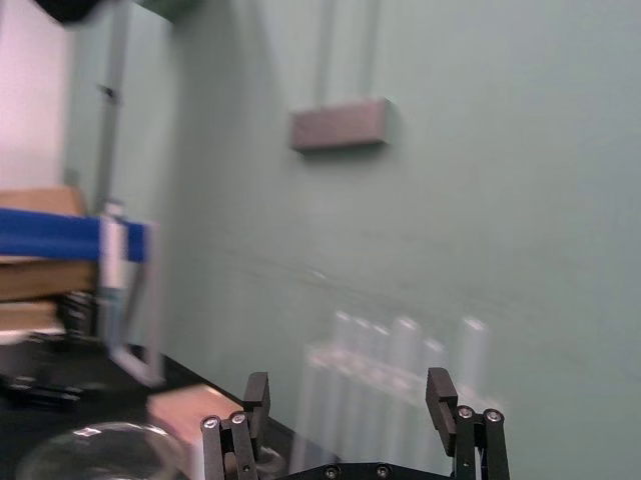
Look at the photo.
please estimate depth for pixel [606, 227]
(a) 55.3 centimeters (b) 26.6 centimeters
(a)
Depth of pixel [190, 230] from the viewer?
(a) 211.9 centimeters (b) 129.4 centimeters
(b)
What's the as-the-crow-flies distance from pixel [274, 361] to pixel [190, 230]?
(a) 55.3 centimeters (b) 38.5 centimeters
(a)
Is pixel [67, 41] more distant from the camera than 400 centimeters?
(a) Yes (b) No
(b)
